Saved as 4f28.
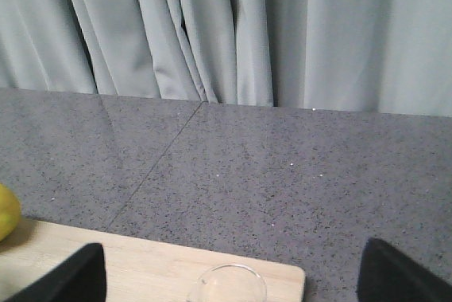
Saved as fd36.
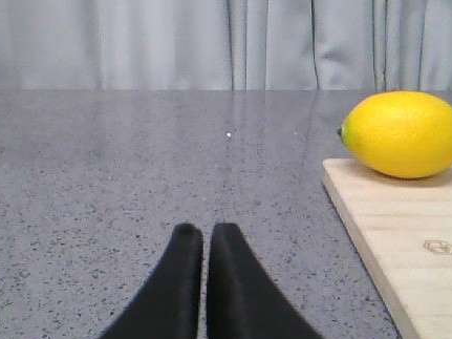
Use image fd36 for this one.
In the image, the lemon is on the right.
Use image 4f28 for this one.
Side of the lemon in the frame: left.
